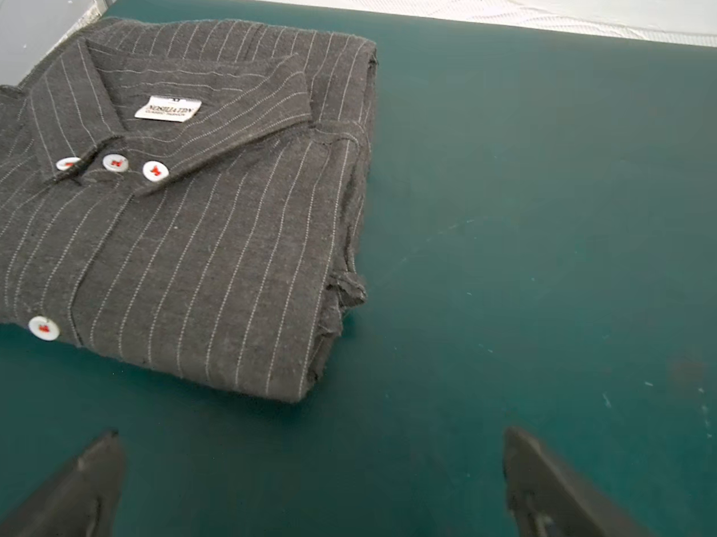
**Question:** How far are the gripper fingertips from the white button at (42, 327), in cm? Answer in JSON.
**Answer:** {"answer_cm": 12.7}

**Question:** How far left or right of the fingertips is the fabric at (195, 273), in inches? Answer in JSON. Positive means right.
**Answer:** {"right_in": -1.8}

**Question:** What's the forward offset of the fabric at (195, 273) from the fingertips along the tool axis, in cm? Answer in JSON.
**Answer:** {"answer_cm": 7.4}

